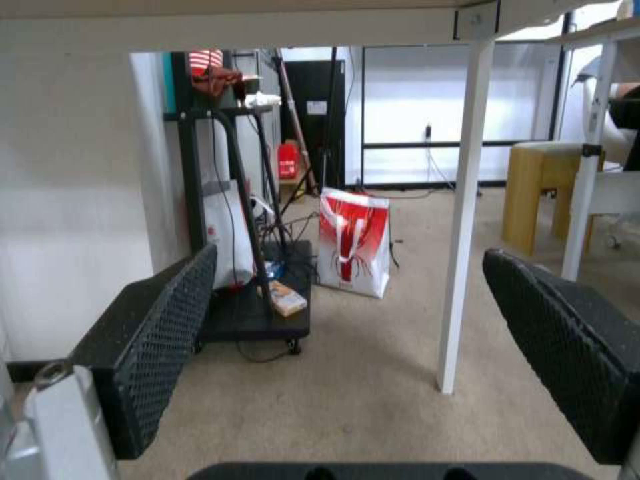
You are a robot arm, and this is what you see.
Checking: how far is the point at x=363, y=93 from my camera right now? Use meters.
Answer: 2.523 m
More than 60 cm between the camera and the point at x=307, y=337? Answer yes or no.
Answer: Yes
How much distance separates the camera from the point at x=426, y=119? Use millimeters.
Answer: 2935 mm
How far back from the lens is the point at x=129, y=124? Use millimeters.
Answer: 823 mm
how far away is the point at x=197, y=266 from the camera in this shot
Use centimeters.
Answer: 10.1 cm
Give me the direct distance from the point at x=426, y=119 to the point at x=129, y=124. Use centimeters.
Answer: 264.1 cm
